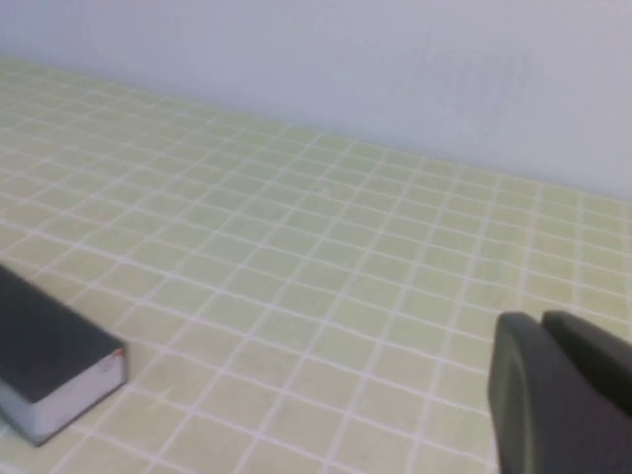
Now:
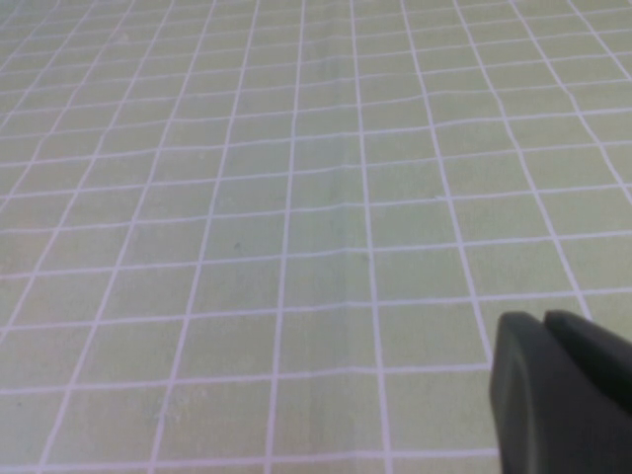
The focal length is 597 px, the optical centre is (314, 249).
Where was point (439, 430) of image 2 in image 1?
out of view
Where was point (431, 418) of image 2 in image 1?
out of view
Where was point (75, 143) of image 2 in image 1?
[260, 285]
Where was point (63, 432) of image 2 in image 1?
out of view
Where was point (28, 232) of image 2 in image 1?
[203, 362]
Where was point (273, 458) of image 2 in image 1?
out of view
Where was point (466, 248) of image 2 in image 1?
out of view
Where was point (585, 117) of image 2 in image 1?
out of view
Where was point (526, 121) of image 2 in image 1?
out of view
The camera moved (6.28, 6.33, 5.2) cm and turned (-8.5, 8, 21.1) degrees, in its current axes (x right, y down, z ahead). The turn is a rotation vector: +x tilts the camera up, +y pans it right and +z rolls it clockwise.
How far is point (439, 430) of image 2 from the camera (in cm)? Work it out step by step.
Match in image 1: out of view, so can't triangulate
Depth ≈ 24.5 cm
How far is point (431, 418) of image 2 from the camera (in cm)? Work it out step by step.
Match in image 1: out of view, so can't triangulate
Depth ≈ 24.9 cm
